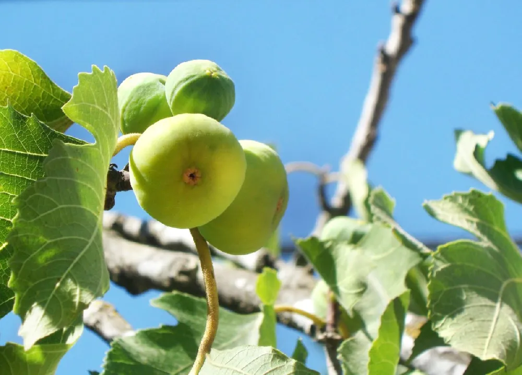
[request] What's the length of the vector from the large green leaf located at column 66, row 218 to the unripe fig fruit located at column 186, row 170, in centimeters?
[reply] Approximately 4.6 cm.
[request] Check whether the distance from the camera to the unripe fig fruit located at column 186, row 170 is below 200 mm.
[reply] No
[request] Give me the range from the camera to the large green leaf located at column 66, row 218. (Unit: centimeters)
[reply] Maybe 30.6 cm.
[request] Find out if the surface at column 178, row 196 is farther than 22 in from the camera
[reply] No
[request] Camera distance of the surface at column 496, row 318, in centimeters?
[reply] The depth is 37.2 cm.
